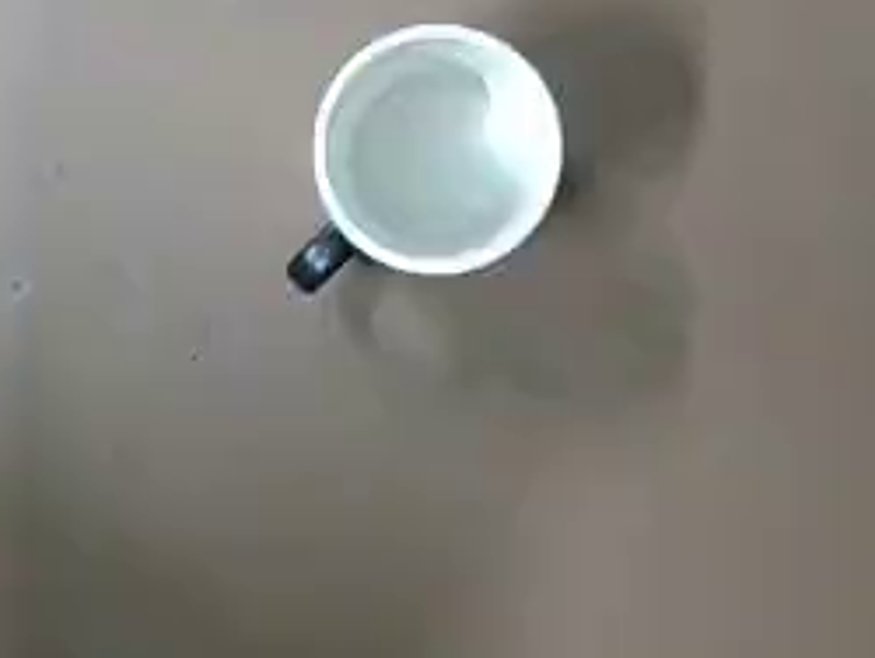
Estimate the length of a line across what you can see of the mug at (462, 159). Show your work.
True size ≈ 9.7 cm
Edge pixels: (316, 159), (561, 159)
Apparent size = 561 - 316 = 245 px
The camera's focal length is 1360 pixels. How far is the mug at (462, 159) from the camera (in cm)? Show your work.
Depth = focal length × true size / apparent size = 1360 × 9.7 / 245 = 53.8 cm
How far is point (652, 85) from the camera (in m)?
0.604
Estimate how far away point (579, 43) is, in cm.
60.2
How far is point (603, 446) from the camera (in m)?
0.614
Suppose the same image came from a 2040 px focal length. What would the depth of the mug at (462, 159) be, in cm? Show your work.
Depth = focal length × true size / apparent size = 2040 × 9.7 / 245 = 80.8 cm
